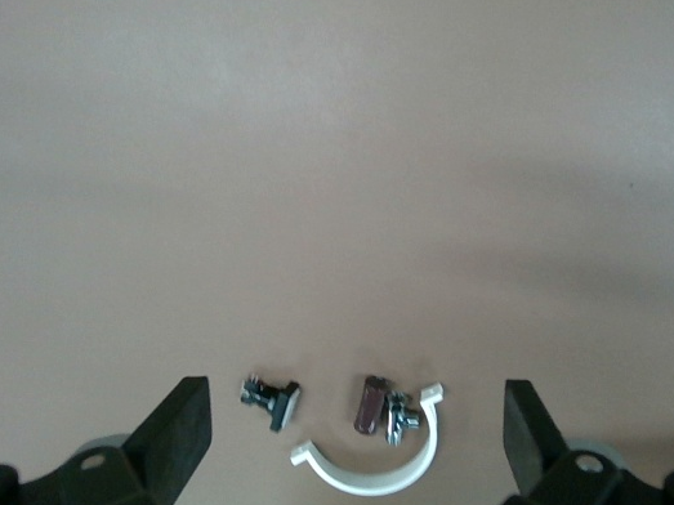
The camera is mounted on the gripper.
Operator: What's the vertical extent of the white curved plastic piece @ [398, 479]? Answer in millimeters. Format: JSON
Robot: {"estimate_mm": 20}
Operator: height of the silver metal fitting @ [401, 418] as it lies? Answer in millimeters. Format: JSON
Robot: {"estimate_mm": 18}
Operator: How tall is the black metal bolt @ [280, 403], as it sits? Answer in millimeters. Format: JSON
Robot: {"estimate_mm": 27}
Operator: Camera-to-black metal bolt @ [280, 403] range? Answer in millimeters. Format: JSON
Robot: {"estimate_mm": 569}
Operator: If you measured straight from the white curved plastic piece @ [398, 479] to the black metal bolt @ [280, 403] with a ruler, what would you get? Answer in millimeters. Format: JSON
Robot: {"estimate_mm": 168}
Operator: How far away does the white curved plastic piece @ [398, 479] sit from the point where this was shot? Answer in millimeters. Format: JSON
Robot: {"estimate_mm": 586}
